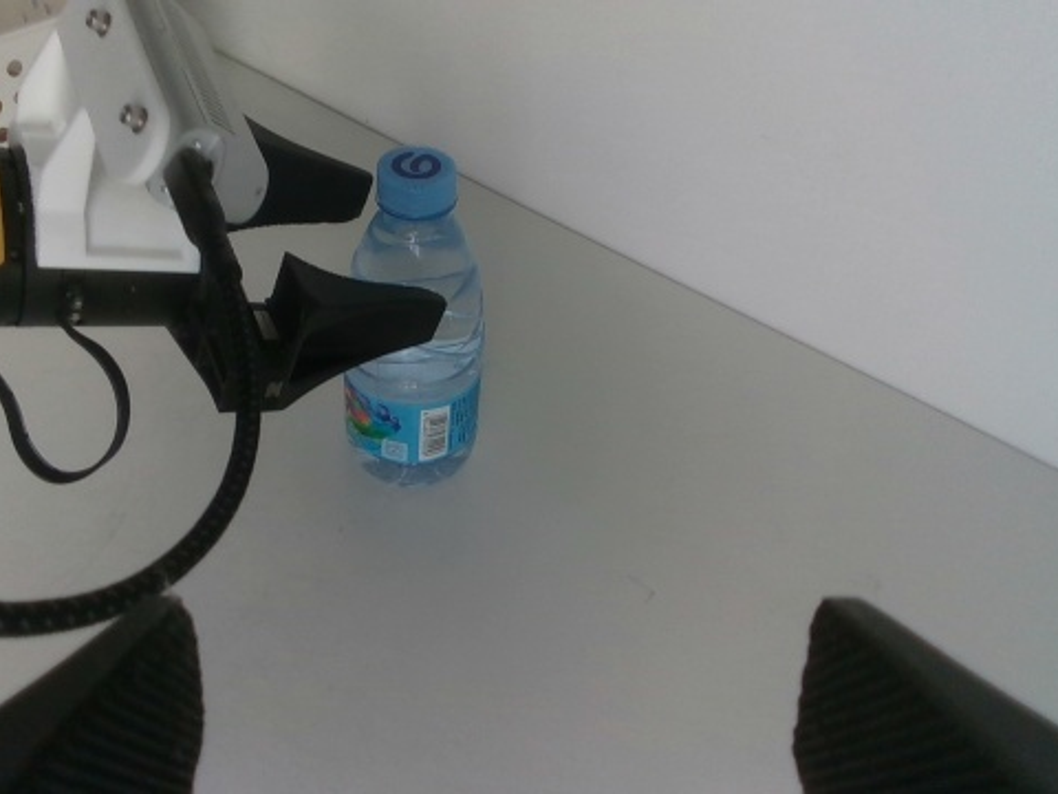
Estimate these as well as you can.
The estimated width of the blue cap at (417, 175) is 3.1 centimetres.
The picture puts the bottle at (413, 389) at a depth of 44.0 centimetres.
